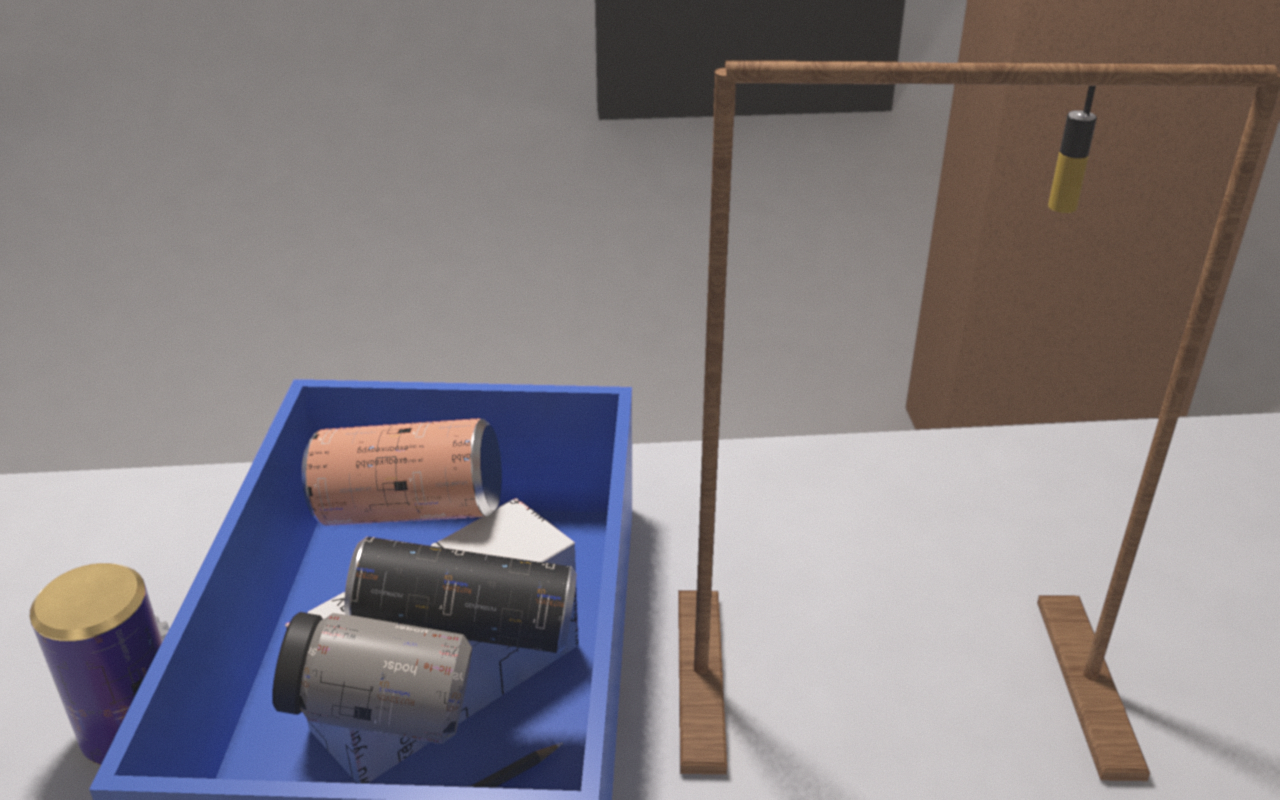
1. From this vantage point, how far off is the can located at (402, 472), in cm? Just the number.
79.6
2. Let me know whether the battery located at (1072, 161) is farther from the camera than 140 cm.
no
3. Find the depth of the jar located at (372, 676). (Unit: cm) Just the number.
65.2
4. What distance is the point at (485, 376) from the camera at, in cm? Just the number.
248.2
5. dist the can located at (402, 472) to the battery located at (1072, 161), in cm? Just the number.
44.9
